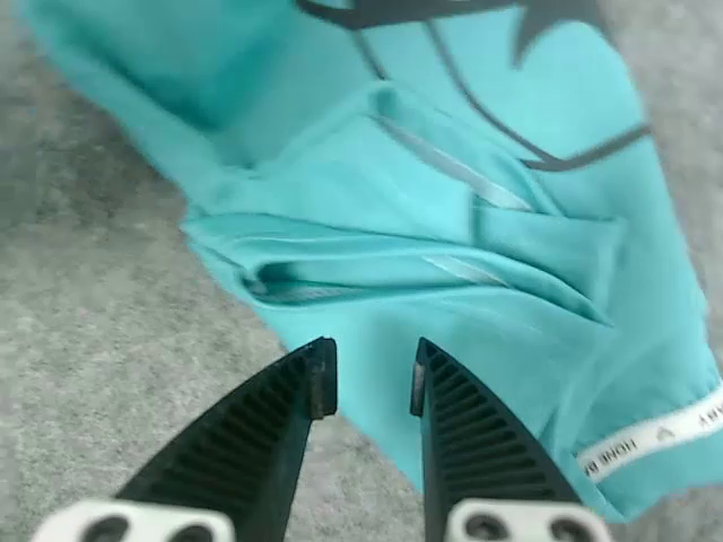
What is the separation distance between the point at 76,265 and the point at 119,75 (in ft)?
0.202

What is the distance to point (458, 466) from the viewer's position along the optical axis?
8.8 cm

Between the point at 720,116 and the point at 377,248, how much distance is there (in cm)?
12.7

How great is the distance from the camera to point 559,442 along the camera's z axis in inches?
6.48

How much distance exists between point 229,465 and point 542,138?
128 millimetres

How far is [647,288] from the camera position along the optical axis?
6.54 inches

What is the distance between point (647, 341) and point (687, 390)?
0.025 m

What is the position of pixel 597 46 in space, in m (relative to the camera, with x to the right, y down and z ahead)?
(0.073, -0.066, 0.155)

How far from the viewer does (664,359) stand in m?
0.172

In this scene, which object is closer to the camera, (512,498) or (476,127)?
(512,498)

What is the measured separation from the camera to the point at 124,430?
17.9cm

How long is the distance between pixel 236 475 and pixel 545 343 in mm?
110

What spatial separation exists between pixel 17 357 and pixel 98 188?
63 millimetres

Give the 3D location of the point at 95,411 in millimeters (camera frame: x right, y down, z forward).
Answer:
(-89, 50, 177)

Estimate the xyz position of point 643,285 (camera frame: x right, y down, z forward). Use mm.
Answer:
(92, 6, 166)

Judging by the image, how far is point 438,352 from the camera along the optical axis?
12.1cm

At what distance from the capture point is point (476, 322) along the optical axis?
0.158m

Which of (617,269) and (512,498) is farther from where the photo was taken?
(617,269)

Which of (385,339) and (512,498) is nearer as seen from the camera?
(512,498)

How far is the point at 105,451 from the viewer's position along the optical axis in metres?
0.180

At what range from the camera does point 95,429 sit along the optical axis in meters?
0.178
